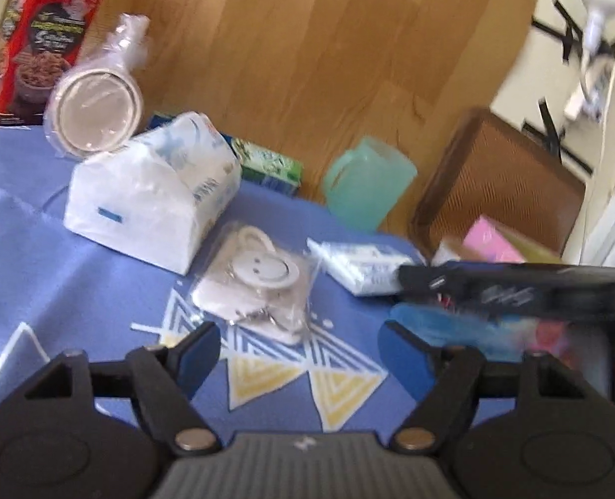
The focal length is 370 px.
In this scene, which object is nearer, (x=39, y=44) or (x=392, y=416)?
(x=392, y=416)

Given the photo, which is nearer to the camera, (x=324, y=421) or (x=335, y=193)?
(x=324, y=421)

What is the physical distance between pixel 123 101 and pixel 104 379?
300mm

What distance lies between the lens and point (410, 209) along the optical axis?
1.779 feet

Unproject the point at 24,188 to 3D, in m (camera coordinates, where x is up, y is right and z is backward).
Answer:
(0.042, -0.203, -0.207)

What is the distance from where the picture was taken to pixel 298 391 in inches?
7.07

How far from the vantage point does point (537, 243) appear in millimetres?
588

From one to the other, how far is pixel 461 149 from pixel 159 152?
441 mm

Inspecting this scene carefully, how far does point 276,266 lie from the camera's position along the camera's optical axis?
24.4 centimetres

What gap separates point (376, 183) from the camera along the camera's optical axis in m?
0.425

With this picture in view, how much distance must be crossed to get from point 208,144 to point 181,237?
0.300ft

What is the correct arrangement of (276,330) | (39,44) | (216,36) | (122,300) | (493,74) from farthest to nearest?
(493,74) > (216,36) > (39,44) > (276,330) > (122,300)

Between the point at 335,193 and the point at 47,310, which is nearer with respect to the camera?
the point at 47,310

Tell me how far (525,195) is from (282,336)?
0.527m

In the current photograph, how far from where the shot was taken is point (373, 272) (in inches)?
11.52

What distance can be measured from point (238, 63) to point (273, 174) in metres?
0.161

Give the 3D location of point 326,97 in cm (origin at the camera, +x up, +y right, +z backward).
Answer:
(20.4, 2.6, -46.9)

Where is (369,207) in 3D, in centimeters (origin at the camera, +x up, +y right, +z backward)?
(5.1, 7.6, -44.4)

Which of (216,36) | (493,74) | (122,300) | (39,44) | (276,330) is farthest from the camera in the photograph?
(493,74)

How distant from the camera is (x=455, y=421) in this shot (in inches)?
2.61

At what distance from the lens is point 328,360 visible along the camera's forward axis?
211 mm

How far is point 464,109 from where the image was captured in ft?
1.618

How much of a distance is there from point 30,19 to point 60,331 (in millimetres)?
318
